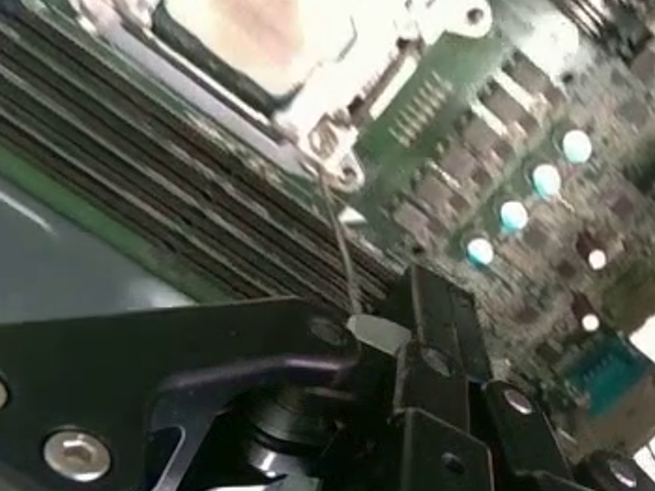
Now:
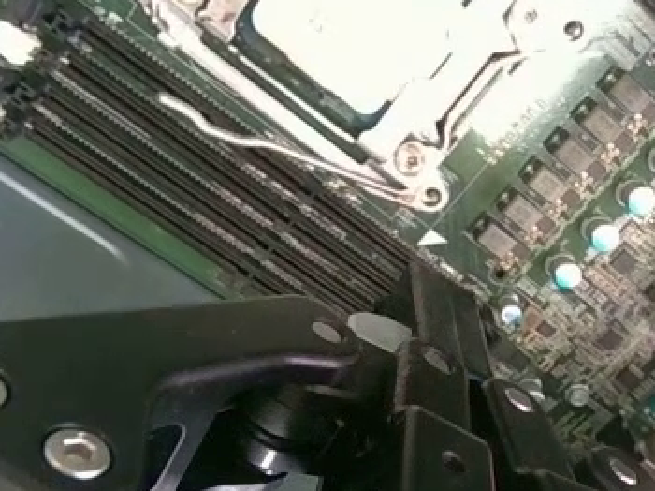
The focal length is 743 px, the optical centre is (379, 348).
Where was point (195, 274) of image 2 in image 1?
[127, 249]
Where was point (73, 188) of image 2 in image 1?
[7, 167]
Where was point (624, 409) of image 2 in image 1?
[545, 382]
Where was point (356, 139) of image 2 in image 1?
[271, 120]
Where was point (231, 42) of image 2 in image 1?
[148, 27]
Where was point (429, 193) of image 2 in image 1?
[345, 172]
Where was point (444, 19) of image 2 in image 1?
[347, 6]
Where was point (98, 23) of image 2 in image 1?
[23, 9]
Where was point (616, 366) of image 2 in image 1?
[535, 340]
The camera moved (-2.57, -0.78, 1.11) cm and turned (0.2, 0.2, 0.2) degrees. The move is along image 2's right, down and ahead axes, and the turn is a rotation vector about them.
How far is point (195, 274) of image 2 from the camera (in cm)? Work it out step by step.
Match in image 1: (127, 249)
Lens distortion: small
Without the rotation = (127, 249) rotated by (-0.2, -0.2, -0.2) degrees = (124, 252)
Parallax in x = 124 - 195 = -71 px
Pixels from centre = 124 - 379 = -255 px
Depth = (focal length × move right - pixels from centre × move ahead) / parallax = (743 × (-2.57) - (-255) × 1.11) / (-71) = (-1909.51 - (-283.05)) / (-71) = -1626.46 / (-71) = 22.9 cm
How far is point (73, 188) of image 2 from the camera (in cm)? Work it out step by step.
Match in image 1: (7, 167)
Lens distortion: small
Without the rotation = (7, 167) rotated by (-0.2, -0.2, -0.2) degrees = (3, 171)
Parallax in x = 3 - 73 = -70 px
Pixels from centre = 3 - 379 = -376 px
Depth = (focal length × move right - pixels from centre × move ahead) / parallax = (743 × (-2.57) - (-376) × 1.11) / (-70) = (-1909.51 - (-417.36)) / (-70) = -1492.15 / (-70) = 21.3 cm
